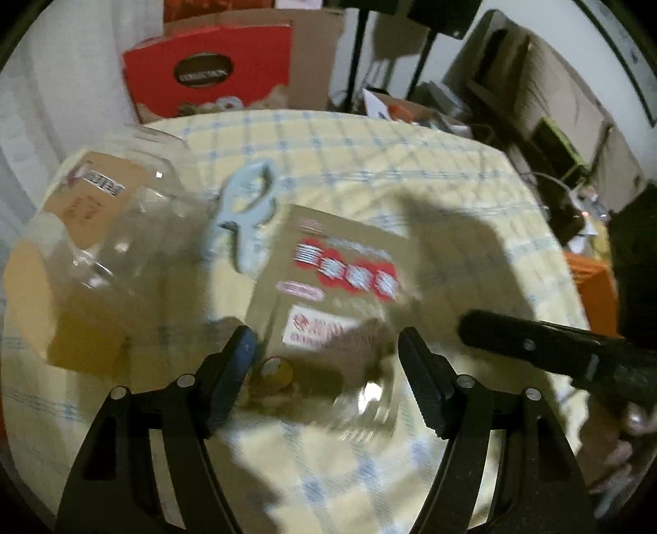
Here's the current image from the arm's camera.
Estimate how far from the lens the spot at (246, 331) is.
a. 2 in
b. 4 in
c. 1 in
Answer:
b. 4 in
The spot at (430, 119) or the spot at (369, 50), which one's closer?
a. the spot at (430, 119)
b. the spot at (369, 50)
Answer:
a. the spot at (430, 119)
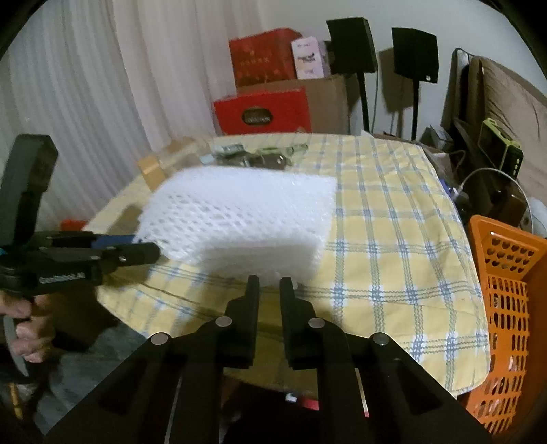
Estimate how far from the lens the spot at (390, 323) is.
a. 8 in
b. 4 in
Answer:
b. 4 in
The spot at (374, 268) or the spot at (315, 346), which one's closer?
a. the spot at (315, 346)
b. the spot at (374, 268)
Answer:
a. the spot at (315, 346)
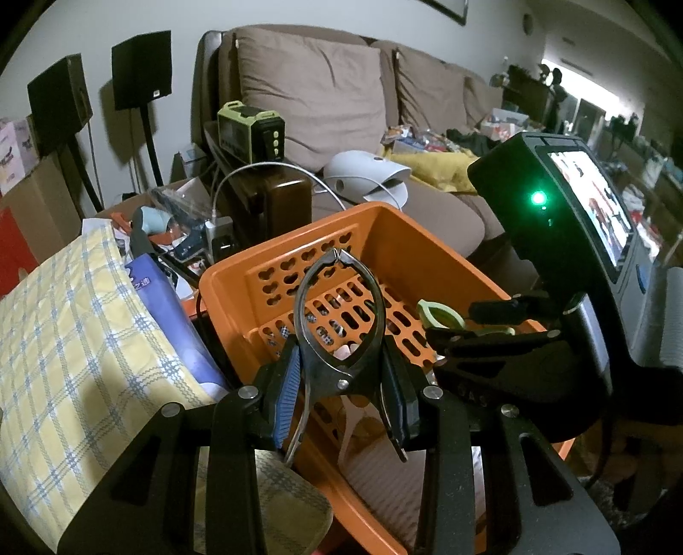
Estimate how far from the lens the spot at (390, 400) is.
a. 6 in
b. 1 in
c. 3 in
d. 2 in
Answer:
c. 3 in
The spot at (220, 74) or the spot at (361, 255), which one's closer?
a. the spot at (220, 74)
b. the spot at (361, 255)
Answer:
b. the spot at (361, 255)
